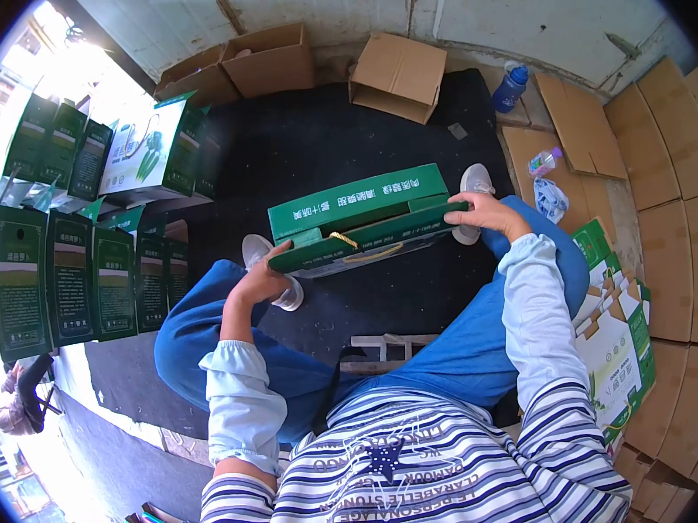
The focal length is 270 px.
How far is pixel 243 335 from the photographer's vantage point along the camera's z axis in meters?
0.351

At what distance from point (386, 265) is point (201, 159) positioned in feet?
2.106

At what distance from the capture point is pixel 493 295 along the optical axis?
0.408 metres

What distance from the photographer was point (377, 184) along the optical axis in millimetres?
497

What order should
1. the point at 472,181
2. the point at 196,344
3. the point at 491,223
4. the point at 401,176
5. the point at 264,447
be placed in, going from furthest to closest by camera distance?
the point at 472,181 → the point at 401,176 → the point at 491,223 → the point at 196,344 → the point at 264,447

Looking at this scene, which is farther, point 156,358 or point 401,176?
point 401,176

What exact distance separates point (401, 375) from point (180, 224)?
769 millimetres

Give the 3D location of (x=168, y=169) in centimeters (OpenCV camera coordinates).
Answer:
(-45.9, -24.0, 54.3)

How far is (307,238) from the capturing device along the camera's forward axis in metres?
0.494

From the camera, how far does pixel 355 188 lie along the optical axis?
1.642ft

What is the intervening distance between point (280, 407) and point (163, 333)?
8.08 inches

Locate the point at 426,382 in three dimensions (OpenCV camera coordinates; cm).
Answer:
(13.2, 20.7, 41.3)

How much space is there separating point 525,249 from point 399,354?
49.4 cm

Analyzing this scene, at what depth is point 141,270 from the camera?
1.777 feet

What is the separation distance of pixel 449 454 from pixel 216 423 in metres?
0.268

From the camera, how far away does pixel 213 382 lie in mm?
291

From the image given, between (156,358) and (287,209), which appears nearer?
(156,358)

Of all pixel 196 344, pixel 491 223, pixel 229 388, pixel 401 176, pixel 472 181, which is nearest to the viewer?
pixel 229 388

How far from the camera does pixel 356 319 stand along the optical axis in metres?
0.737

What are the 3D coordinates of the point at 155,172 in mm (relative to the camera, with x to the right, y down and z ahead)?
(-498, -235, 532)

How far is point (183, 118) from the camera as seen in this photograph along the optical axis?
54.2cm

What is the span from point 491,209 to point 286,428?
0.492 metres
